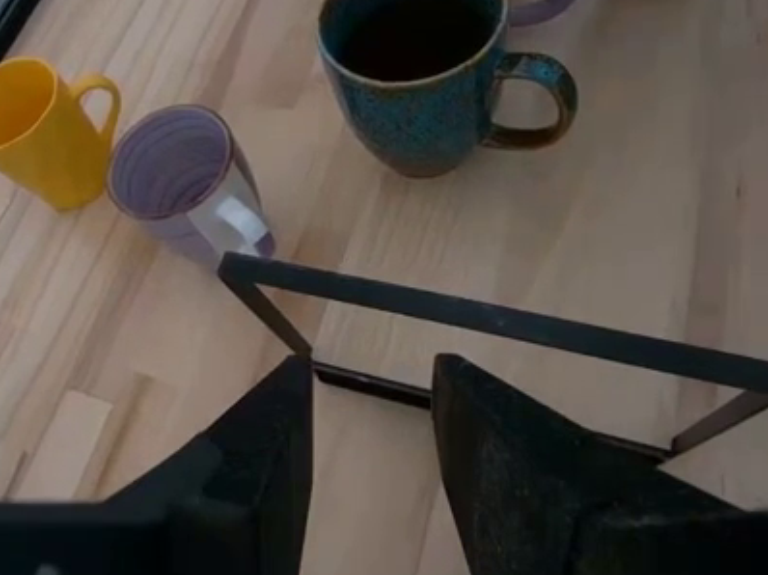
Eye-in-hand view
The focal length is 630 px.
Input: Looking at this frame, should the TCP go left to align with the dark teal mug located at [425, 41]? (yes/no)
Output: No.
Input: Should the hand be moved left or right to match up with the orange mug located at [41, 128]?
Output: Left.
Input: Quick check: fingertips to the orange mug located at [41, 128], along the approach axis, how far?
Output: 36.0 cm.
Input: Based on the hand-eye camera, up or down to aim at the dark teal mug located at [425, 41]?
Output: Up.
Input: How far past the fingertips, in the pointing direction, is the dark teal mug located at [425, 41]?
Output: 30.0 cm.
